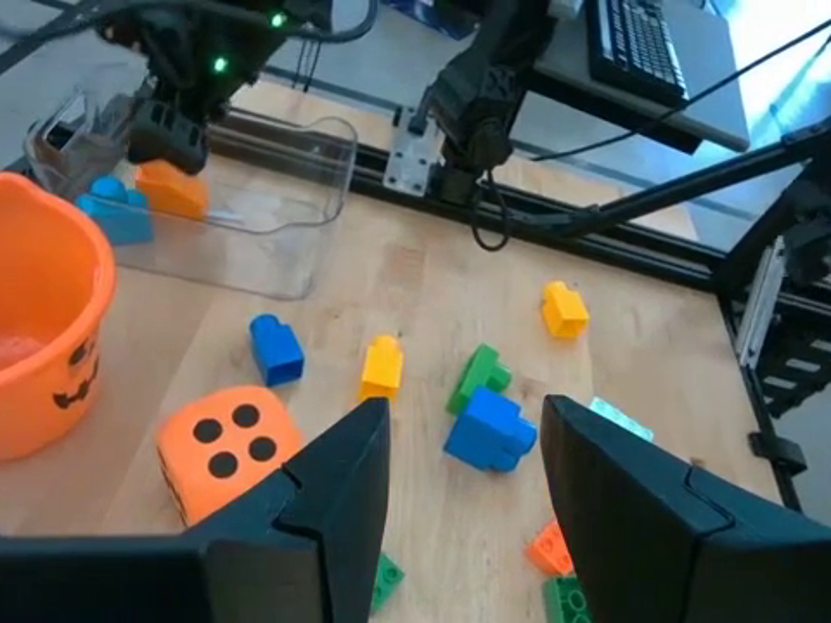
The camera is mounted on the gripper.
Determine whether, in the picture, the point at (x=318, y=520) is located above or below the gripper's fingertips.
below
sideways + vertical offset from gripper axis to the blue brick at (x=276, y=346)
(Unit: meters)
left 0.120 meters, down 0.124 meters
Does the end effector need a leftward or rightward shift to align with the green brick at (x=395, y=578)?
left
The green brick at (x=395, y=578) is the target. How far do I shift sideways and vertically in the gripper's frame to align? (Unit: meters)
left 0.020 meters, down 0.239 meters
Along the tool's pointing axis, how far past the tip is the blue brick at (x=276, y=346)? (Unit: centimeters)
32.5 centimeters
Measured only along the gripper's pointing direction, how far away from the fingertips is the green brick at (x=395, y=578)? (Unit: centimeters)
19.7 centimeters
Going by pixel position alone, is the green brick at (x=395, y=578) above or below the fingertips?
below
